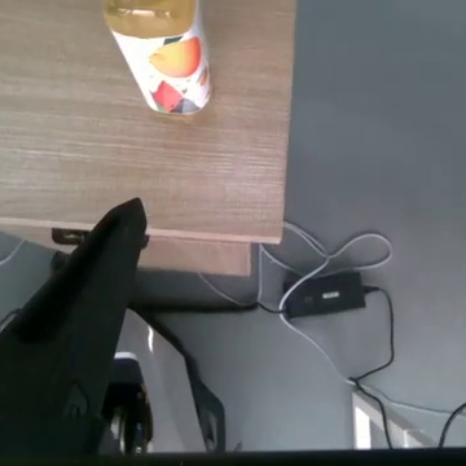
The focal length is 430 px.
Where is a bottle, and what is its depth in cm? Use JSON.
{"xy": [155, 26], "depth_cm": 27.0}
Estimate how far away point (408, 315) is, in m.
1.096
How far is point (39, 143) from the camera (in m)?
0.391
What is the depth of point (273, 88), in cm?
41.7
